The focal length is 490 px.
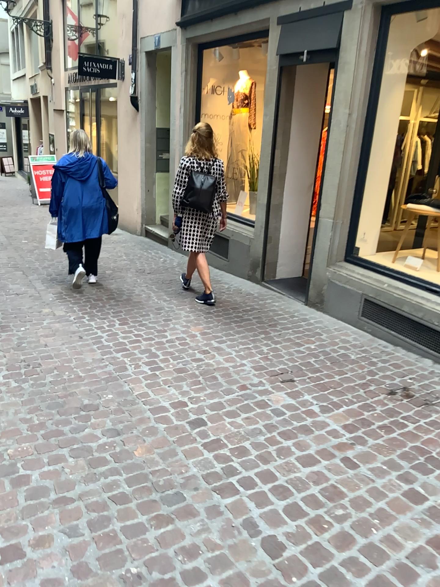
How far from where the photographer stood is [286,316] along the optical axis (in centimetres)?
429

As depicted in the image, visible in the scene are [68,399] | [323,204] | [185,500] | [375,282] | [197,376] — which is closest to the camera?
[185,500]

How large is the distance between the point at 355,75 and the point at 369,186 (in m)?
0.89

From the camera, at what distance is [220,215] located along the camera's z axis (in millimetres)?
4586

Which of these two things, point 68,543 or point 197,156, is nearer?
point 68,543

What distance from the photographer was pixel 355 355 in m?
3.51

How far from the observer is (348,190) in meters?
4.07

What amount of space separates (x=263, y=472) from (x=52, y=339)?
212 centimetres

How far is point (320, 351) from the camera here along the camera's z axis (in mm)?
3588

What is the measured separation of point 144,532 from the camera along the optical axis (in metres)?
1.86

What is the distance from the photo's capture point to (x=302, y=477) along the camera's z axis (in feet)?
7.22

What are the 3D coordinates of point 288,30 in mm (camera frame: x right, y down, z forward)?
(617, -2278, 4340)

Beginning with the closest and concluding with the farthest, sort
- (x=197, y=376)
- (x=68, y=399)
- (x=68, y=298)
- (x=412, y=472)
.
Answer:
(x=412, y=472) < (x=68, y=399) < (x=197, y=376) < (x=68, y=298)

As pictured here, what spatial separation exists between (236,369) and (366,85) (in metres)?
2.45

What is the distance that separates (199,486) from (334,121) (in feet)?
10.1

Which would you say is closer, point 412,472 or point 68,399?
point 412,472

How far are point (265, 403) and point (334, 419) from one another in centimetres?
40

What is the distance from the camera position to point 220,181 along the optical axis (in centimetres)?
441

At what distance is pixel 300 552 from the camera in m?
1.79

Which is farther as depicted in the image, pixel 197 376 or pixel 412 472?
pixel 197 376

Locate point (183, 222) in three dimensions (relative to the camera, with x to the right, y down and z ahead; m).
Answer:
(-0.33, -0.59, 4.47)

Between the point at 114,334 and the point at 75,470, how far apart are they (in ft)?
5.57

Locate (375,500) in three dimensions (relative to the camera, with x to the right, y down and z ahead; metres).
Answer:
(0.66, 0.90, 2.06)
